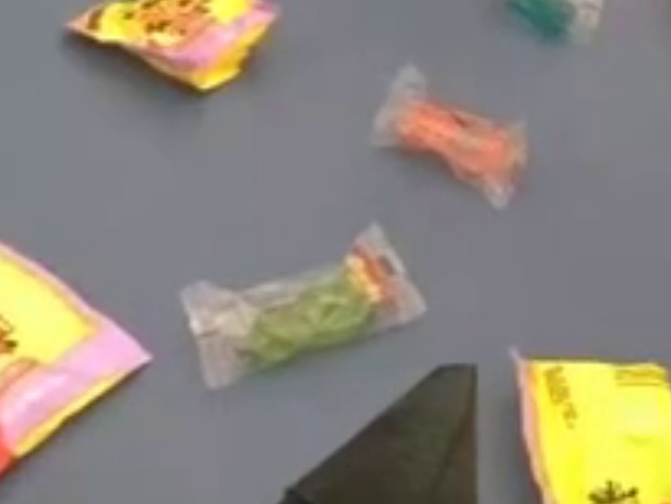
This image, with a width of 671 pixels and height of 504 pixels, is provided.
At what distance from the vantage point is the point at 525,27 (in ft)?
1.648

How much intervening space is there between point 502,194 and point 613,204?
46 millimetres

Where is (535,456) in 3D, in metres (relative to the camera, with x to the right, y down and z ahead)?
(0.061, 0.062, 0.319)

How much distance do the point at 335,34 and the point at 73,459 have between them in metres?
0.236

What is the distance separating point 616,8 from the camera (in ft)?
1.700

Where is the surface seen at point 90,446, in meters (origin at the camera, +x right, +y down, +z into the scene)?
(-0.072, 0.059, 0.339)

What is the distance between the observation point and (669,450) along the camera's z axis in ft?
1.026

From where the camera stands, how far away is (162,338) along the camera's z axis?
36.7cm

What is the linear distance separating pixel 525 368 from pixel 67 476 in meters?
0.142

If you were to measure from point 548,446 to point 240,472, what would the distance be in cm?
9.4

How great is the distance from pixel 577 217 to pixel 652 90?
0.325ft

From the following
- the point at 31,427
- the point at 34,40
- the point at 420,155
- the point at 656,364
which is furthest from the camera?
the point at 34,40

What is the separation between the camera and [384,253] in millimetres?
389

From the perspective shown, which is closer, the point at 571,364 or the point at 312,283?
the point at 571,364

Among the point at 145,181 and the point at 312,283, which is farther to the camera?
the point at 145,181

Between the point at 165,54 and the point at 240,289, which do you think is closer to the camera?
the point at 240,289

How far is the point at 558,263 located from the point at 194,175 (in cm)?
14.3

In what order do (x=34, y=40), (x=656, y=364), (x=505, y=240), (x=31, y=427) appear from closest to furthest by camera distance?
(x=31, y=427) < (x=656, y=364) < (x=505, y=240) < (x=34, y=40)

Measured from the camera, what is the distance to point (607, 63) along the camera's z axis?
48.5cm

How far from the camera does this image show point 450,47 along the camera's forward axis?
48.6 centimetres

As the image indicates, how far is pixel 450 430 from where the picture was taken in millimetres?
88

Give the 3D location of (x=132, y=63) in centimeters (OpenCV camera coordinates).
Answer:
(-8.3, -7.9, 46.6)

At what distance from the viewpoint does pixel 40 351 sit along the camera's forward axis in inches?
14.01
